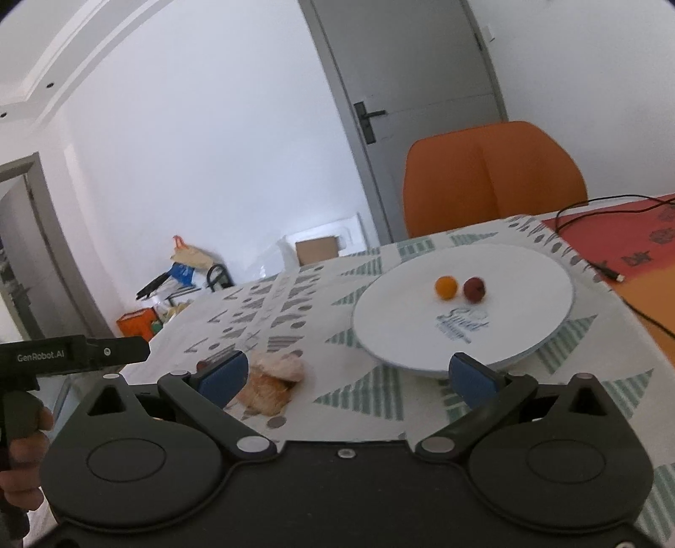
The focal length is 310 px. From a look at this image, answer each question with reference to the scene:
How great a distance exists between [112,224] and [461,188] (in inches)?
98.13

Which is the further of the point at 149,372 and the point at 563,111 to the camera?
the point at 563,111

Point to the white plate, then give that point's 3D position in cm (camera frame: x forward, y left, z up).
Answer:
(544, 290), at (24.9, -18.1, -1.1)

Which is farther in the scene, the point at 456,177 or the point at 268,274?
the point at 268,274

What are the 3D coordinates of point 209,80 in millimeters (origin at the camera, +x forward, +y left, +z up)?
(1483, 825, 1190)

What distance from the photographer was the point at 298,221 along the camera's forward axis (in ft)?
5.94

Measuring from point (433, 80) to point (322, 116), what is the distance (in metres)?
0.63

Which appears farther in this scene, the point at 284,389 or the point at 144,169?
the point at 144,169

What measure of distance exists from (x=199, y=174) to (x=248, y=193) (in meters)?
0.37

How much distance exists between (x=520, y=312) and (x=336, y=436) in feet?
0.64

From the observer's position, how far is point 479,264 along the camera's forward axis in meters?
0.33

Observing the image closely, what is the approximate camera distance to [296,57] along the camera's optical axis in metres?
1.40

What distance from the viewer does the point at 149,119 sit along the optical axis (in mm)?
1604

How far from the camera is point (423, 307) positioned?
32.6cm

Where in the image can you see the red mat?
[624, 240]

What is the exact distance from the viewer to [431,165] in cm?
70.7

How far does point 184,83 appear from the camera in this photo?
4.903ft

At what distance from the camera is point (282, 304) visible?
458mm

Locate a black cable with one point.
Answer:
(657,324)

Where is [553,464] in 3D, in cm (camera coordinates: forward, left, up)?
(4.3, -4.0, -3.6)
